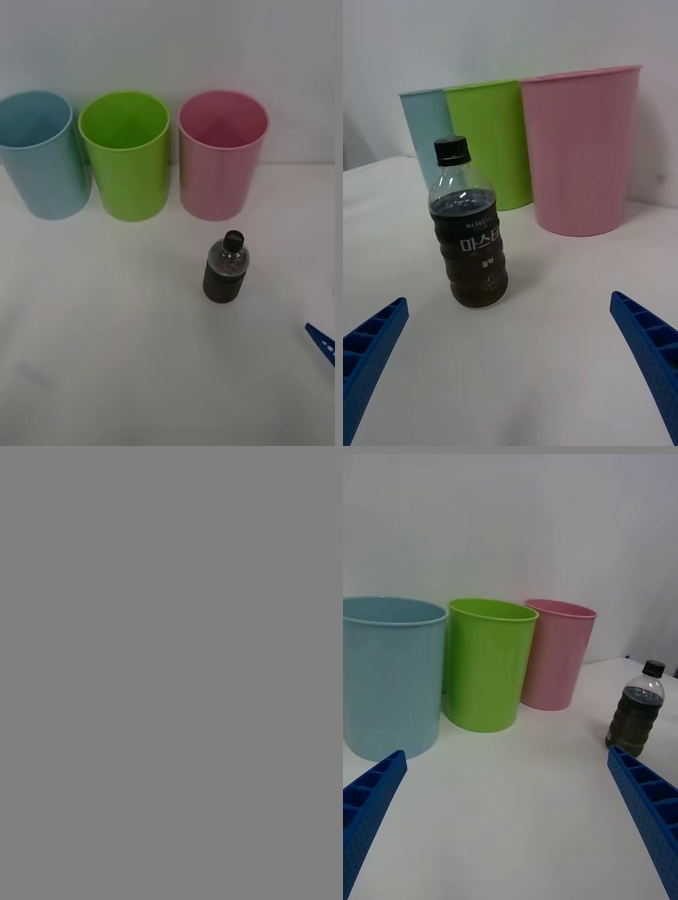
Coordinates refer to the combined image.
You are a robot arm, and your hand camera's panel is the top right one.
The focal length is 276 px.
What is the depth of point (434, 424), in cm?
21.1
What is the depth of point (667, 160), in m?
0.444
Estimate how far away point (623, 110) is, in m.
0.343
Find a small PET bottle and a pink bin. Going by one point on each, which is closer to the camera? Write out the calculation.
Small PET bottle: at (469, 223), depth ≈ 25.8 cm
Pink bin: at (584, 150), depth ≈ 35.8 cm
Compare the depths: 25.8 < 35.8
Closer: small PET bottle
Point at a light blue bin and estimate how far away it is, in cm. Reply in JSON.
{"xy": [425, 136], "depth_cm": 58.5}
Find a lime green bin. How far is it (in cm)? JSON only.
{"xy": [490, 143], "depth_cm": 47.1}
